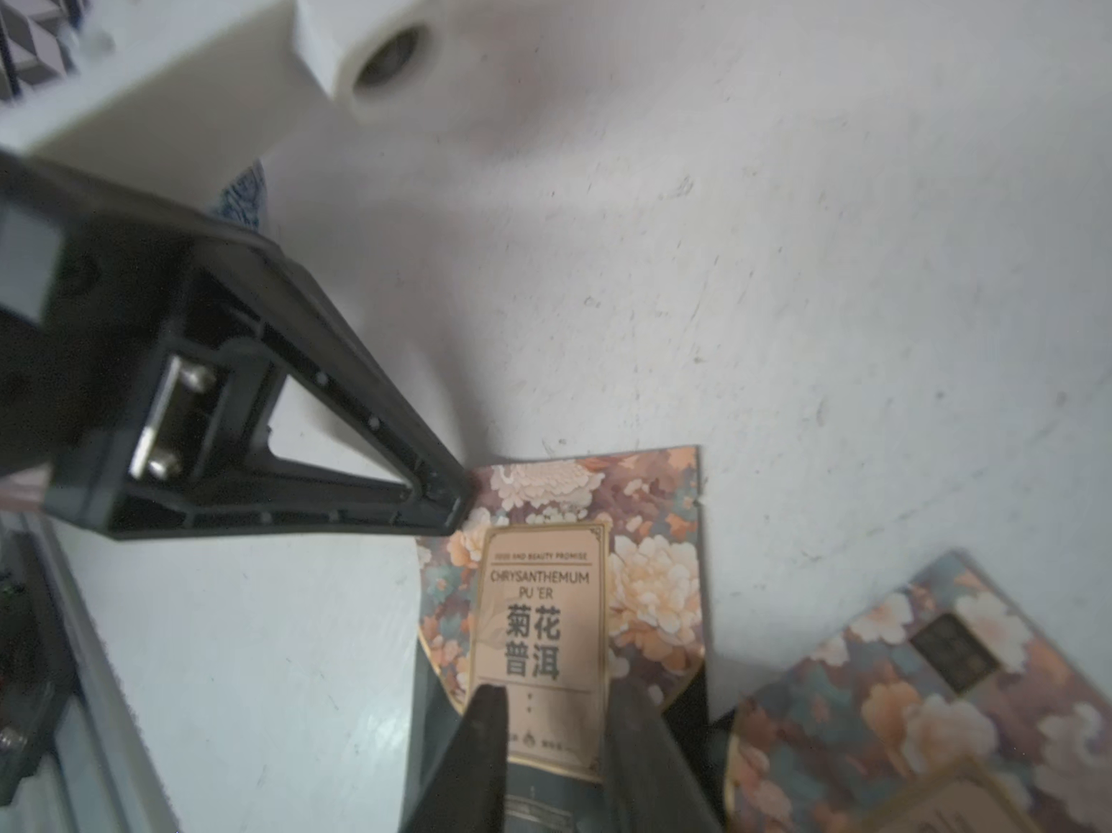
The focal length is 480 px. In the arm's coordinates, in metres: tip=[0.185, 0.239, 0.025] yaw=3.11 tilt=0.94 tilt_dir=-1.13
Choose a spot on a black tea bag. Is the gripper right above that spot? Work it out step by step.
Black tea bag: at (557, 605)
Going straight down, the gripper lands at: (565, 685)
Gap right in the image ~ -0.002 m
Gap up in the image ~ 0.016 m
Image right, in the arm's axes = (cos(yaw), sin(yaw)) = (cos(3.11), sin(3.11)) = (-1.000, 0.032)
Image up, in the arm's axes = (-sin(yaw), cos(yaw)) = (-0.032, -1.000)
Move = gap right * image right + gap up * image up = -0.002 * (-1.000, 0.032) + 0.016 * (-0.032, -1.000) = (0.001, -0.016) m
Target = tip + move = (0.185, 0.239) + (0.001, -0.016) = (0.186, 0.223) m
Distance to move = sqrt(0.001**2 + (-0.016)**2) = 0.016 m
Lined up (within 0.02 m)? 0.016 < 0.02, so yes
